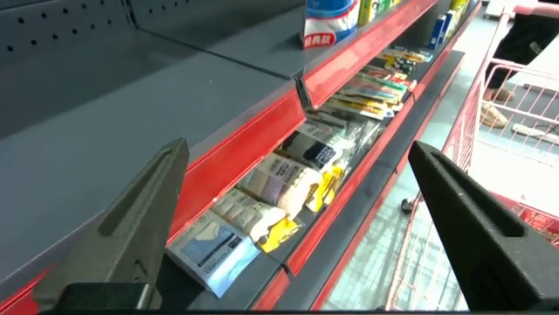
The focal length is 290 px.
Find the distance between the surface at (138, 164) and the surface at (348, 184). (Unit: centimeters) 64.7 cm
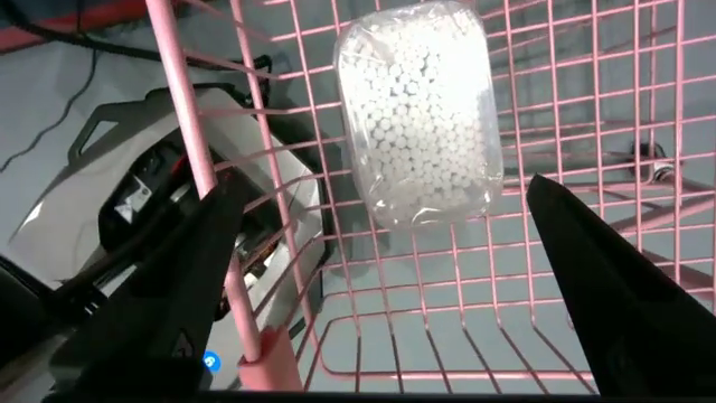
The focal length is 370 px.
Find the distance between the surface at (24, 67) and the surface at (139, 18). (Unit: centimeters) 37.6 cm
